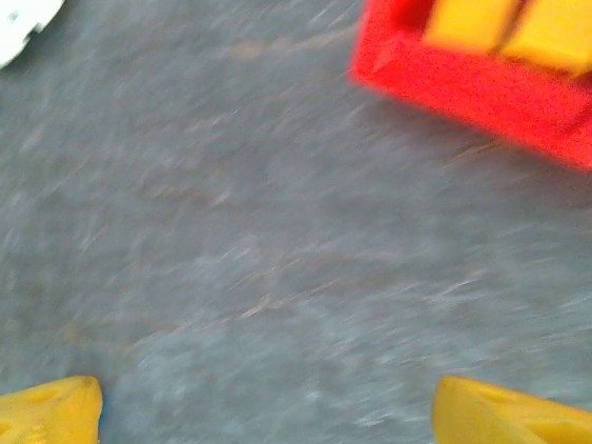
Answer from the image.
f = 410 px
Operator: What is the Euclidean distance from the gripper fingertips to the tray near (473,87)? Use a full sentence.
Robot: From the fingertips, the distance to the tray near (473,87) comes to 166 mm.
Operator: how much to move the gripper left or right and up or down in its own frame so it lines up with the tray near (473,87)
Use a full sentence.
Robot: The in-plane displacement from the gripper axis to the tray near (473,87) amounts to 93 mm right and 54 mm up.
